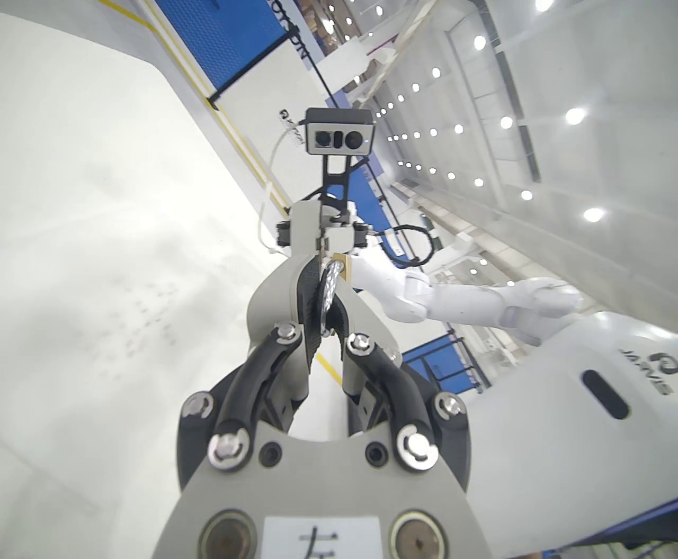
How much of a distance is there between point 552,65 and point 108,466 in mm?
8244

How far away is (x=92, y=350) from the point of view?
20.9 cm

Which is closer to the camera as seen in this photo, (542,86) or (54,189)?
(54,189)

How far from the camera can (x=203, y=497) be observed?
0.051m

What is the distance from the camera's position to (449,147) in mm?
7817

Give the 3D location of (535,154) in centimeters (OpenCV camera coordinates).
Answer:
(531.0, -325.7, 622.0)

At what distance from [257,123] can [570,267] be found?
8.029 metres

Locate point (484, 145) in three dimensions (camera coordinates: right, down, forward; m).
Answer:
(4.322, -3.791, 6.862)

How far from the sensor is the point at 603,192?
5042 millimetres

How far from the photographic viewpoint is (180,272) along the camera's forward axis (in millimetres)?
345

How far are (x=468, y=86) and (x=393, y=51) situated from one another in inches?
107.55

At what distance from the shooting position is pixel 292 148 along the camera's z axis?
9.406 ft

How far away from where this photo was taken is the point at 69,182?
0.251 m

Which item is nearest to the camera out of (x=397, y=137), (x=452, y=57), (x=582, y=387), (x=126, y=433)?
(x=126, y=433)

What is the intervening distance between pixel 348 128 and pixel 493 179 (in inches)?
350.29

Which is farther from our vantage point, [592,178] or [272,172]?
[592,178]

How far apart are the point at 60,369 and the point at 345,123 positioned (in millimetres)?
316

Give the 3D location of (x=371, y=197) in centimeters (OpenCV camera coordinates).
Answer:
(51.5, -102.5, 311.6)

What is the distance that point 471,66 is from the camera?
6260 millimetres

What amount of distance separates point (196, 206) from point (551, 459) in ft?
2.158

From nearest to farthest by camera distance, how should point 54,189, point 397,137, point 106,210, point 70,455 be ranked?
1. point 70,455
2. point 54,189
3. point 106,210
4. point 397,137

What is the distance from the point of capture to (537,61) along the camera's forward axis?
5026 mm

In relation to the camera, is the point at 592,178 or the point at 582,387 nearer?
the point at 582,387
